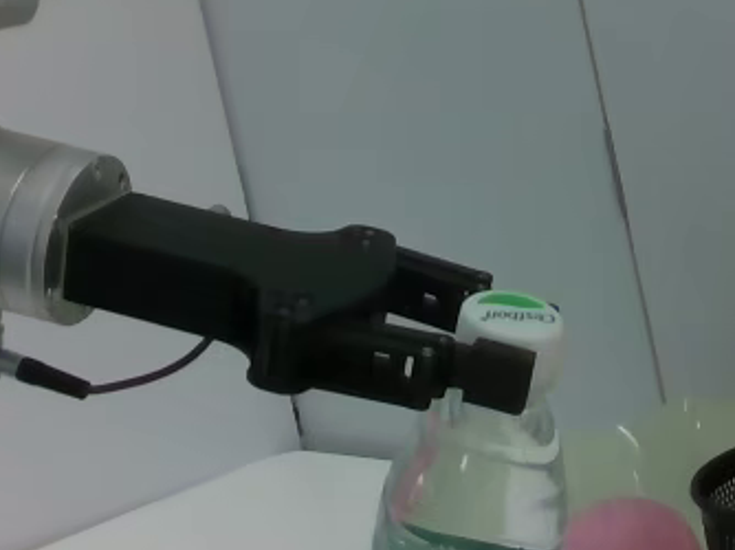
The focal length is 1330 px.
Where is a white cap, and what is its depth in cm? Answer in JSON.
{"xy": [511, 317], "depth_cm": 40.0}
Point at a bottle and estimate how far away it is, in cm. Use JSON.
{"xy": [472, 520], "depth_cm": 40.8}
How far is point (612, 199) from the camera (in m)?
0.708
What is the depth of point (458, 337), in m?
0.399
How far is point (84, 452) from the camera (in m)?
0.930
